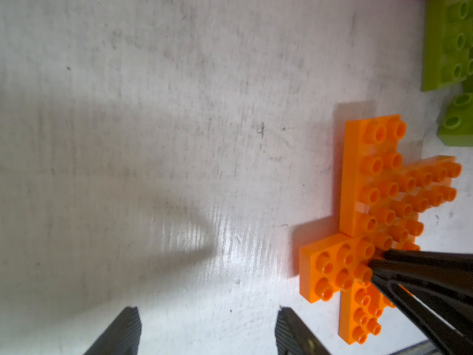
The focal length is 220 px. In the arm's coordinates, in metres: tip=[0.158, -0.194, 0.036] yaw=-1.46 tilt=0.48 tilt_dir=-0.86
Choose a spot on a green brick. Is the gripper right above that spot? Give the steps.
Green brick: pixel (451, 36)
Going straight down, the gripper lands at: (189, 284)
Error right in the image ≈ 0.166 m
Error up in the image ≈ 0.132 m
Image right, in the arm's axes = (cos(yaw), sin(yaw)) = (cos(-1.46), sin(-1.46)) = (0.111, -0.994)
Image up, in the arm's axes = (-sin(yaw), cos(yaw)) = (0.994, 0.111)
Move = error right × image right + error up × image up = 0.166 × (0.111, -0.994) + 0.132 × (0.994, 0.111) = (0.150, -0.150) m
Target = tip + move = (0.158, -0.194) + (0.150, -0.150) = (0.308, -0.344) m
Length of the move = √(0.150² + (-0.150)²) = 0.212 m
Lined up (within 0.02 m)? 0.212 ≥ 0.02, so no
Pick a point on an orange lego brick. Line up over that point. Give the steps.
Orange lego brick: pixel (334, 258)
Going straight down, the gripper lands at: (189, 284)
Error right in the image ≈ 0.086 m
Error up in the image ≈ 0.007 m
Image right, in the arm's axes = (cos(yaw), sin(yaw)) = (cos(-1.46), sin(-1.46)) = (0.111, -0.994)
Image up, in the arm's axes = (-sin(yaw), cos(yaw)) = (0.994, 0.111)
Move = error right × image right + error up × image up = 0.086 × (0.111, -0.994) + 0.007 × (0.994, 0.111) = (0.017, -0.085) m
Target = tip + move = (0.158, -0.194) + (0.017, -0.085) = (0.175, -0.279) m
Length of the move = √(0.017² + (-0.085)²) = 0.087 m
Lined up to begin with (within 0.02 m)? 0.087 ≥ 0.02, so no
